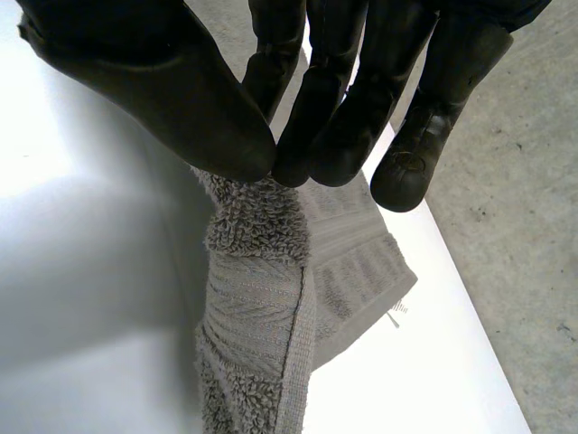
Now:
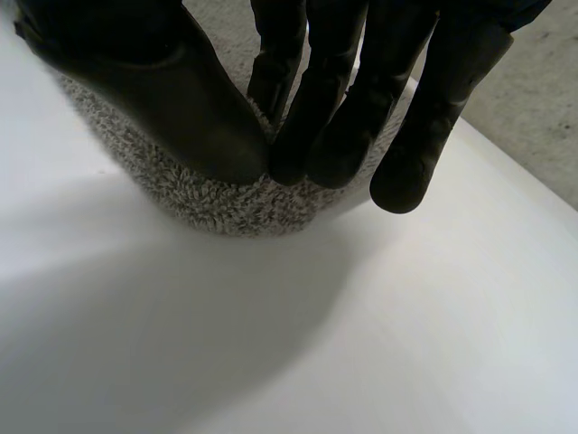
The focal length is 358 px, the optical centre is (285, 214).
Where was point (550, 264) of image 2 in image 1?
[386, 318]
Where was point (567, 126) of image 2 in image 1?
[484, 212]
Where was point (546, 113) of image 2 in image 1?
[474, 195]
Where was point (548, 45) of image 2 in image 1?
[497, 141]
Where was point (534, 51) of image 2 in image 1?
[485, 141]
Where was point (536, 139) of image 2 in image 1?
[458, 213]
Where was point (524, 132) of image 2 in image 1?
[452, 203]
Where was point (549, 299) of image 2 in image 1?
[358, 342]
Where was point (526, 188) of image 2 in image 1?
[425, 251]
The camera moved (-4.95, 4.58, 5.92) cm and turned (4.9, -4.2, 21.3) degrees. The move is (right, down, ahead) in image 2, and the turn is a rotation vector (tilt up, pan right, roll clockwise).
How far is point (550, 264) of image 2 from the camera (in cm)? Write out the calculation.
Same point in image 1: (386, 318)
Lens distortion: small
Without the rotation = (386, 318) rotated by (-4.9, 4.2, -21.3) degrees = (456, 303)
Parallax in x = 456 − 550 = -94 px
Pixels from centre = 456 − 285 = 171 px
Depth = (focal length × move right − pixels from centre × move ahead) / parallax = (358 × (-4.95) − 171 × 5.92) / (-94) = (-1772.1 − 1012.32) / (-94) = -2784.42 / (-94) = 29.6 cm
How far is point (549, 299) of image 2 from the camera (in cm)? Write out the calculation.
Same point in image 1: (358, 342)
Lens distortion: small
Without the rotation = (358, 342) rotated by (-4.9, 4.2, -21.3) degrees = (438, 338)
Parallax in x = 438 − 549 = -111 px
Pixels from centre = 438 − 285 = 153 px
Depth = (focal length × move right − pixels from centre × move ahead) / parallax = (358 × (-4.95) − 153 × 5.92) / (-111) = (-1772.1 − 905.76) / (-111) = -2677.86 / (-111) = 24.1 cm
